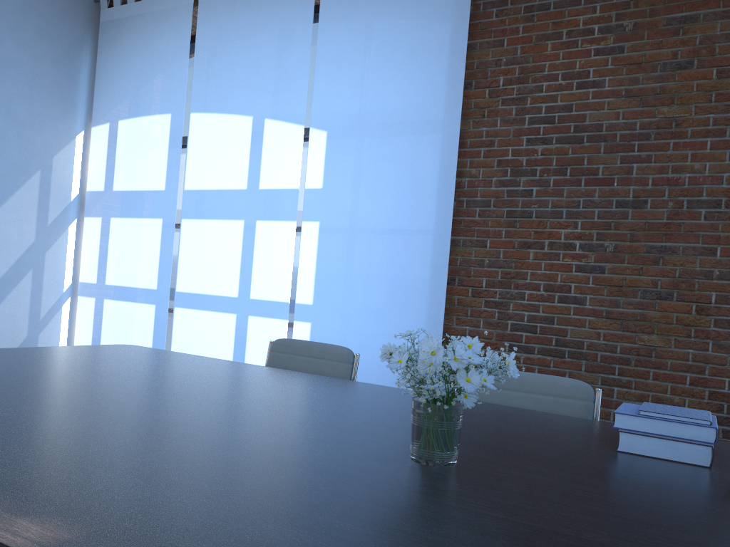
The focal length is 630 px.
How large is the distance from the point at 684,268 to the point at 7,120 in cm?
539

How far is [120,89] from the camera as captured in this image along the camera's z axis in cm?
584

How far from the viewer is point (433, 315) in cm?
422

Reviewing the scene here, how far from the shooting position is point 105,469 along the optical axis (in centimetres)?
118

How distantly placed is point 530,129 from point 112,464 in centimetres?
349

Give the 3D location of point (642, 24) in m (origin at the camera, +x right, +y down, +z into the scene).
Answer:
(1.63, -1.62, 3.72)

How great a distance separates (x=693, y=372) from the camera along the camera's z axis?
3523 millimetres

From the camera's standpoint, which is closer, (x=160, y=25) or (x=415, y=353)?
(x=415, y=353)

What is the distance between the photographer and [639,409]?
1746 millimetres

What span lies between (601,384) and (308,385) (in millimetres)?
2111

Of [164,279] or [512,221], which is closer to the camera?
[512,221]

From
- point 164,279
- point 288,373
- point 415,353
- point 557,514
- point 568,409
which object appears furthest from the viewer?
point 164,279

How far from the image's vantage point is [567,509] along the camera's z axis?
117cm

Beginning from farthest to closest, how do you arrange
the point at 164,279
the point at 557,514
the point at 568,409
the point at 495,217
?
the point at 164,279 > the point at 495,217 > the point at 568,409 > the point at 557,514

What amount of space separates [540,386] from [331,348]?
103 centimetres

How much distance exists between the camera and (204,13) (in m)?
5.35

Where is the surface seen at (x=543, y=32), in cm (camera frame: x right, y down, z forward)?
(113, -169, 401)

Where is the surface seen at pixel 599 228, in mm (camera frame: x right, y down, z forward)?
(1407, -419, 3796)

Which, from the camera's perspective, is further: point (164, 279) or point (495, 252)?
point (164, 279)

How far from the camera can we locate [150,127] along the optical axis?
5.63m

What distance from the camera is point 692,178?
11.7 ft

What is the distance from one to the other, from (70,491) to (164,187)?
481 centimetres

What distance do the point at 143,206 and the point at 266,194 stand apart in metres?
1.39
